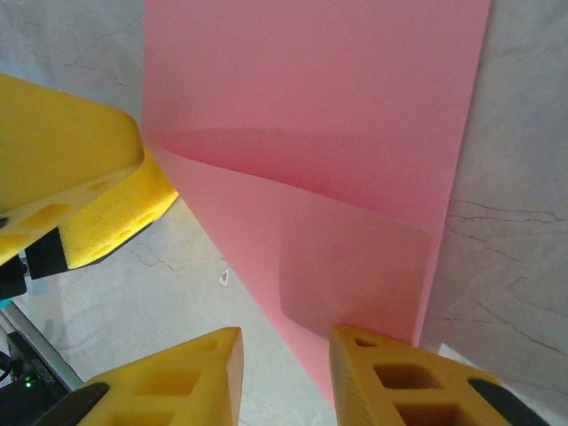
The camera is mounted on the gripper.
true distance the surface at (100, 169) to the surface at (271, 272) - 65 mm.
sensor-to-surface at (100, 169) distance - 86 mm.
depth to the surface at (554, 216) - 75 mm.
